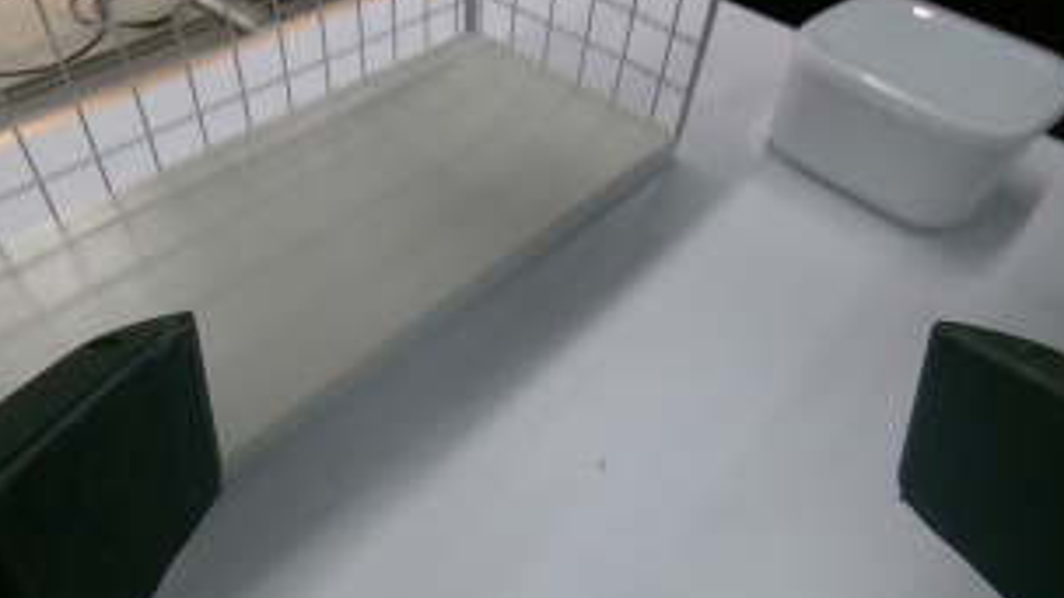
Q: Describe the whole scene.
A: Two dark gripper fingers are spread open over a plain white surface. To the left is a pale flat board with a wire grid along its back and far edges, and a white container with rounded corners sits at the upper right. Some cables are partly visible beyond the grid in the upper left.
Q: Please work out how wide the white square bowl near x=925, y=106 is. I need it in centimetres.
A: 12 cm
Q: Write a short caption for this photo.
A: Open gripper above a white tabletop
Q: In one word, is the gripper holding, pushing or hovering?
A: Hovering
